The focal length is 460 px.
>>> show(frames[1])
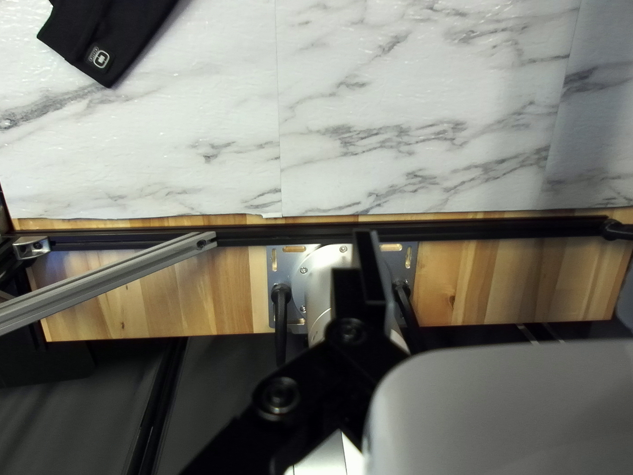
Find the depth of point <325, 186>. Roughly 52.9cm from the viewpoint.
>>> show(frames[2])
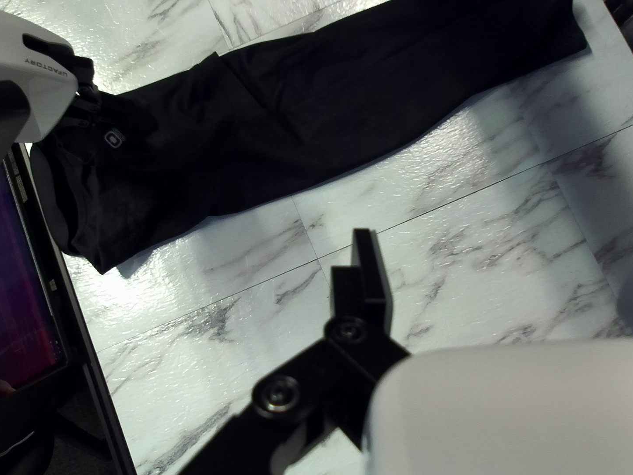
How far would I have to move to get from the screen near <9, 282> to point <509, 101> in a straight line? Roughly 70.0cm.
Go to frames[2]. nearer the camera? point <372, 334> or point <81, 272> Going with point <372, 334>.
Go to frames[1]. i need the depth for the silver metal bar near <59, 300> Looks like 42.3cm.
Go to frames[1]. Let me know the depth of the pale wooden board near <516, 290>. Roughly 61.7cm.
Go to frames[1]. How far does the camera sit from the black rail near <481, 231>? About 56.0cm.
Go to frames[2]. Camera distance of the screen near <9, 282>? About 62.1cm.
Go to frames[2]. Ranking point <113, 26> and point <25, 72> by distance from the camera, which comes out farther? That would be point <113, 26>.
